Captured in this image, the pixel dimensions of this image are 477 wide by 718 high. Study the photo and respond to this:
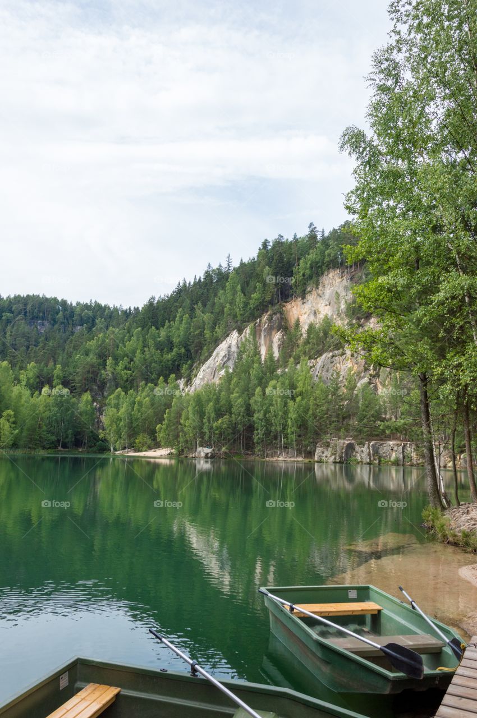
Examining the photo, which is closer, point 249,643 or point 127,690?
point 127,690

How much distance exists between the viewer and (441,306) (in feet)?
63.7

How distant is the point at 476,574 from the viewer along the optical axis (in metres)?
15.7

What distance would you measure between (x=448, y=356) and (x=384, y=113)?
11.4 meters

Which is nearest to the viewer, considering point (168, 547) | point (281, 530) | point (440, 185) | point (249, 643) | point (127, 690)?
point (127, 690)

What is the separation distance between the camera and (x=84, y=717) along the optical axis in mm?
5816

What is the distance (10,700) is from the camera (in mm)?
5836

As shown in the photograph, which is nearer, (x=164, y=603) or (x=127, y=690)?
(x=127, y=690)

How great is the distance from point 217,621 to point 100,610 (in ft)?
10.3

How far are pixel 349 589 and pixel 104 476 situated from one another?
46277mm

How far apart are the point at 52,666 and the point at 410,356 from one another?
1756 cm

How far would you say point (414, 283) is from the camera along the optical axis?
70.5ft

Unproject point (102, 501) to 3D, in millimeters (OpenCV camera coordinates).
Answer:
(-9118, 9569, 34000)

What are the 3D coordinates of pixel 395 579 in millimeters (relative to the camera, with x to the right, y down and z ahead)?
(4934, 6904, 15906)

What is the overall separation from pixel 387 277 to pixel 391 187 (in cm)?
431

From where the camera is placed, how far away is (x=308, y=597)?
11656 mm

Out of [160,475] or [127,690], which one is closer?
[127,690]

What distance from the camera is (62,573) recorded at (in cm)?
1639

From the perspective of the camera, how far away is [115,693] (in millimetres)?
6469

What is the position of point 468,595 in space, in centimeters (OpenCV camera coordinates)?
(630, 649, 1388)

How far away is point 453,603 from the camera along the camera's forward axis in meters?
13.3

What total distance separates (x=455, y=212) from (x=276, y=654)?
48.7 feet

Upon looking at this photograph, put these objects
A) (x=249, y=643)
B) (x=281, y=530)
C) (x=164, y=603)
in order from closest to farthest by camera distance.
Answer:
(x=249, y=643) < (x=164, y=603) < (x=281, y=530)
